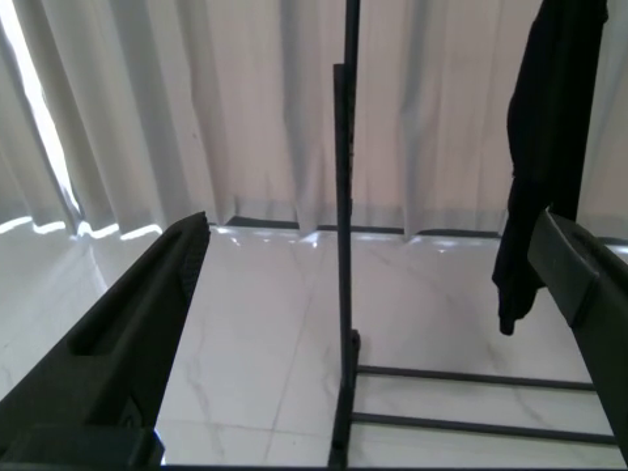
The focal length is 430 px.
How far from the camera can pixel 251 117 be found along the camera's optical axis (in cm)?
154.1

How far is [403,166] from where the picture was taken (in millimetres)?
1524

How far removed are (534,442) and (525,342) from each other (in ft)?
1.058

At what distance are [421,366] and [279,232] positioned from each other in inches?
30.76

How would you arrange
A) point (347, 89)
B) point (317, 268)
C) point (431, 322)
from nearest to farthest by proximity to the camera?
point (347, 89) → point (431, 322) → point (317, 268)

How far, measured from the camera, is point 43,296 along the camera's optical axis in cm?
141.3

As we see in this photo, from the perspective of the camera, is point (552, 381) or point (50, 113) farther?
point (50, 113)

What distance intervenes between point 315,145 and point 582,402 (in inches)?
44.34

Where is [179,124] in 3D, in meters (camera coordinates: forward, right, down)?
(1.574, -0.485, -0.404)

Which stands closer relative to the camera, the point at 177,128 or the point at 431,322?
the point at 431,322

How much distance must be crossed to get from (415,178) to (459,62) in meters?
0.418

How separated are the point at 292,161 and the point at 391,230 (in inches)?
18.55

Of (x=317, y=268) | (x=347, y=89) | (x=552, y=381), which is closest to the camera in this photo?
(x=347, y=89)

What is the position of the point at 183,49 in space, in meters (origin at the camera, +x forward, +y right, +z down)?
(1.415, -0.426, -0.615)

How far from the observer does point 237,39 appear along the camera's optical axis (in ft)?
4.569

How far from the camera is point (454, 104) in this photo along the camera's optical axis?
143.1 cm

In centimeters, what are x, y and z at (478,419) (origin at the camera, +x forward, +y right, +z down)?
(94.9, 37.9, 42.3)

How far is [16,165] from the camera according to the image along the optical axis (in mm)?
1649

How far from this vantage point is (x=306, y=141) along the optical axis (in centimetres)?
154.9

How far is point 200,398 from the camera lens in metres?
1.050

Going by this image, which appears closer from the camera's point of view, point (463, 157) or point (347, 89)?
point (347, 89)

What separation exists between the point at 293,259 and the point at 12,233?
1142 mm

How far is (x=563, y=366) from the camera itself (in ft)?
3.489
